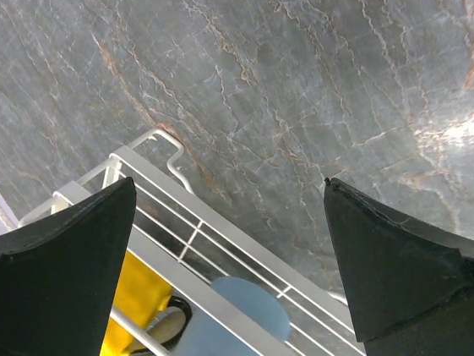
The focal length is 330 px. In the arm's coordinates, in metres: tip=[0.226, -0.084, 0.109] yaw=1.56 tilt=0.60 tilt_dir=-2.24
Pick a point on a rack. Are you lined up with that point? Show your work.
Rack: pixel (181, 238)
Where the gripper would land if it went straight down: (300, 110)
Error right in the image ≈ -0.115 m
Error up in the image ≈ -0.172 m
Image right, in the arm's axes = (cos(yaw), sin(yaw)) = (cos(1.56), sin(1.56)) = (0.011, 1.000)
Image up, in the arm's axes = (-sin(yaw), cos(yaw)) = (-1.000, 0.011)
Move = error right · image right + error up · image up = -0.115 · (0.011, 1.000) + (-0.172) · (-1.000, 0.011) = (0.171, -0.117) m
Target = tip + move = (0.226, -0.084) + (0.171, -0.117) = (0.397, -0.201) m
Distance to move = √(0.171² + (-0.117)²) = 0.207 m
Lined up (within 0.02 m)? 0.207 ≥ 0.02, so no
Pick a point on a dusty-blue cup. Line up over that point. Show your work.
Dusty-blue cup: pixel (205, 338)
Where the gripper would land if it went straight down: (300, 110)
Error right in the image ≈ -0.020 m
Error up in the image ≈ -0.135 m
Image right, in the arm's axes = (cos(yaw), sin(yaw)) = (cos(1.56), sin(1.56)) = (0.011, 1.000)
Image up, in the arm's axes = (-sin(yaw), cos(yaw)) = (-1.000, 0.011)
Move = error right · image right + error up · image up = -0.020 · (0.011, 1.000) + (-0.135) · (-1.000, 0.011) = (0.135, -0.021) m
Target = tip + move = (0.226, -0.084) + (0.135, -0.021) = (0.361, -0.105) m
Distance to move = √(0.135² + (-0.021)²) = 0.137 m
Lined up to begin with (within 0.02 m)? 0.137 ≥ 0.02, so no
